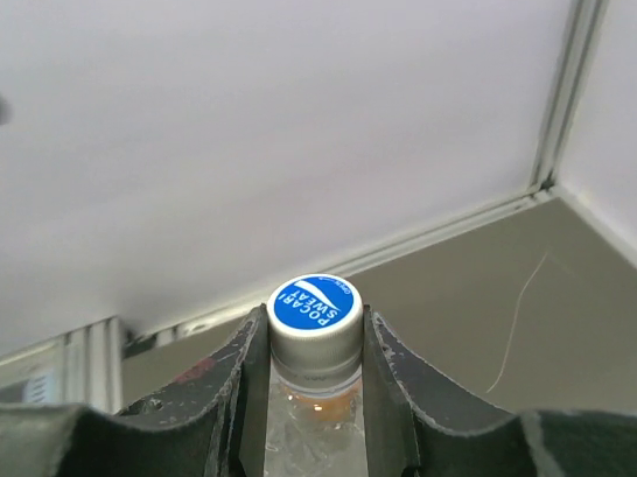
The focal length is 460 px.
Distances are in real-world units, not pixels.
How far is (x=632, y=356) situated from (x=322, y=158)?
0.453 m

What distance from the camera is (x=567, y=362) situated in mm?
532

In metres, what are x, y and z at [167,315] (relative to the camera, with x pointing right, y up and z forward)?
(-0.236, -0.121, 0.718)

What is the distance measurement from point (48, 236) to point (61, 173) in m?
0.094

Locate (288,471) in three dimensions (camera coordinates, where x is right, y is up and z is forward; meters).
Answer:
(-0.010, -0.079, 0.152)

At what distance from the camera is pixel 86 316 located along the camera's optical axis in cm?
66.8

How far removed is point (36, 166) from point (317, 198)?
343 mm

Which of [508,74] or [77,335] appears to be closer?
[508,74]

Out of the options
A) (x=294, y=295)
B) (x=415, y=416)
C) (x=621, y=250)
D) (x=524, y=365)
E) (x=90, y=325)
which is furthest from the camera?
(x=90, y=325)

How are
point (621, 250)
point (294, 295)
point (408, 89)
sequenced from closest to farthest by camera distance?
point (294, 295), point (408, 89), point (621, 250)

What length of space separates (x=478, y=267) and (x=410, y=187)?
16.0 cm

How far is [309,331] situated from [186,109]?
0.444 m

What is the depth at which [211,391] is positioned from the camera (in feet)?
0.269

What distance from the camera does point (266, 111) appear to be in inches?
21.38

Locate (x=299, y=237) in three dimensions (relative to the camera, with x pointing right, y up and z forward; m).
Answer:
(-0.029, 0.001, 0.698)

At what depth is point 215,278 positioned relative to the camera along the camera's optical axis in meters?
0.699

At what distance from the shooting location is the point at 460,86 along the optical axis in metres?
0.609

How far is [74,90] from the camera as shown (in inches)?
18.20

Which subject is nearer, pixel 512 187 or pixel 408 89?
pixel 408 89

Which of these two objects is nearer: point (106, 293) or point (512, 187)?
point (106, 293)

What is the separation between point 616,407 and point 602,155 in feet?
1.171

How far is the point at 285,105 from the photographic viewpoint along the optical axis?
546 mm

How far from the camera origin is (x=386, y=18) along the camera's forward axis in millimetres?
514
